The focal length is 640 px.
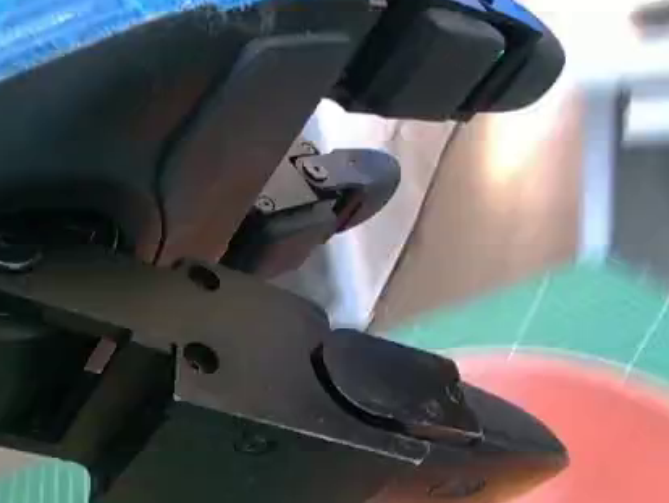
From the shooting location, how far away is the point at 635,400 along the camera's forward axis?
24.5 cm

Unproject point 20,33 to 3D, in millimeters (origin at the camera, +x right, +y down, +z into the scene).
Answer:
(-26, -18, 54)

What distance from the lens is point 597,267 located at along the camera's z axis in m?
0.504

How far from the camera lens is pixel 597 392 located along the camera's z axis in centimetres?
25.6

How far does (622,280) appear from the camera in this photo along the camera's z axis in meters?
0.480

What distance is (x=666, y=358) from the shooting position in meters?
0.394

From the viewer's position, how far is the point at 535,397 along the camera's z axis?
0.269 m

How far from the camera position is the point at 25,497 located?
39.5 cm

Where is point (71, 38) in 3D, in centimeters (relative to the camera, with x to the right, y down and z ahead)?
(-2.2, -1.8, 5.5)

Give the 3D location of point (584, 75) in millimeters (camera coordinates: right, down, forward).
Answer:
(345, -242, 893)

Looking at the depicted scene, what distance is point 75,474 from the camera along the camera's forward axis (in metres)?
0.407

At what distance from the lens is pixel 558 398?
265 mm
